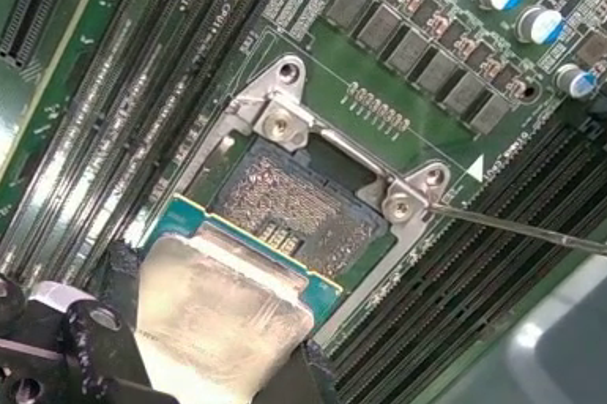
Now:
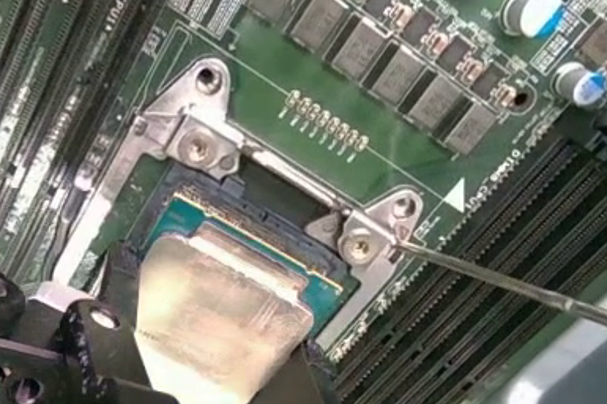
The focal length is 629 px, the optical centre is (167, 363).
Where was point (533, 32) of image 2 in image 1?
[540, 40]
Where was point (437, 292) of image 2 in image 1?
[461, 245]
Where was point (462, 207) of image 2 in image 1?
[481, 178]
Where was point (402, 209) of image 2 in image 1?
[433, 178]
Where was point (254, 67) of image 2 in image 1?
[324, 63]
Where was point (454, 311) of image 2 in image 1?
[472, 263]
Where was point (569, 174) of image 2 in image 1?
[566, 152]
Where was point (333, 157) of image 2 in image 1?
[381, 135]
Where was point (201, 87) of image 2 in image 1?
[282, 78]
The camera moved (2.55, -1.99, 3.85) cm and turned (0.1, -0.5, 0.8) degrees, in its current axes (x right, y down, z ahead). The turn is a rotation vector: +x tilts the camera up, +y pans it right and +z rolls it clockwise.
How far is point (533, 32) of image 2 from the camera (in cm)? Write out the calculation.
Match in image 1: (540, 40)
Lens distortion: too large to triangulate
Estimated depth ≈ 12.2 cm
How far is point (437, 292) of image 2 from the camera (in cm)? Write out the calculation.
Match in image 1: (461, 245)
Lens distortion: small
With the camera's turn undone = (461, 245) rotated by (-0.1, 0.5, -0.8) degrees = (466, 242)
Parallax in y = 242 − 292 = -50 px
Pixels from centre = 242 − 363 = -121 px
Depth = (focal length × move down − pixels from centre × move ahead) ÷ parallax = (629 × (-1.99) − (-121) × 3.85) ÷ (-50) = (-1251.71 − (-465.85)) ÷ (-50) = -785.86 ÷ (-50) = 15.7 cm
